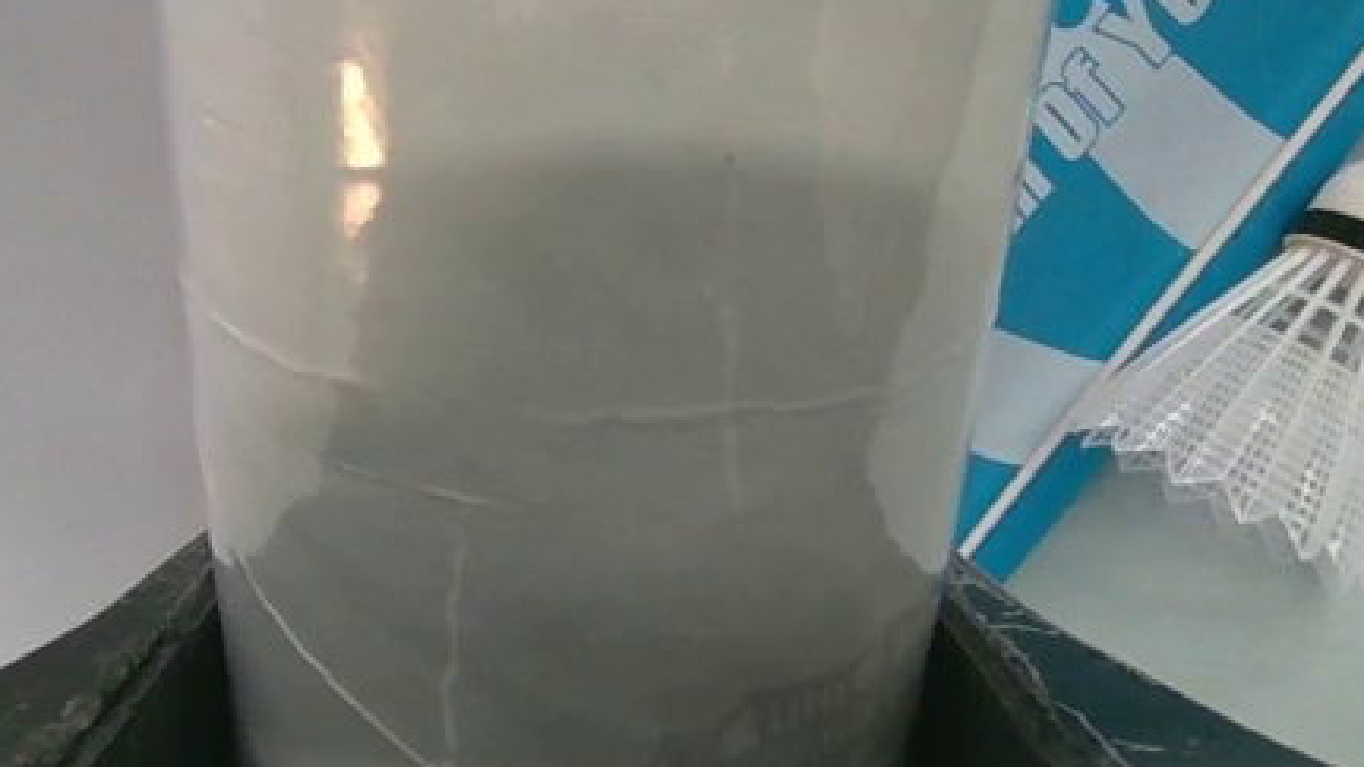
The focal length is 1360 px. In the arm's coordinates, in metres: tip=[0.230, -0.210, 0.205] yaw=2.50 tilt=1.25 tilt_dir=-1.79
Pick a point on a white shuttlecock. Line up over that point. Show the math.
White shuttlecock: pixel (1251, 405)
Going straight down, the gripper lands at: (1338, 561)
Offset right in the picture ≈ 0.004 m
Offset up in the picture ≈ 0.028 m
Picture right, in the arm's axes = (cos(yaw), sin(yaw)) = (cos(2.50), sin(2.50)) = (-0.801, 0.598)
Picture up, in the arm's axes = (-sin(yaw), cos(yaw)) = (-0.598, -0.801)
Move = offset right × picture right + offset up × picture up = 0.004 × (-0.801, 0.598) + 0.028 × (-0.598, -0.801) = (-0.020, -0.020) m
Goal = tip + move = (0.230, -0.210) + (-0.020, -0.020) = (0.210, -0.230) m
Length of the move = √((-0.020)² + (-0.020)²) = 0.028 m
Lined up to begin with (within 0.02 m)? 0.028 ≥ 0.02, so no
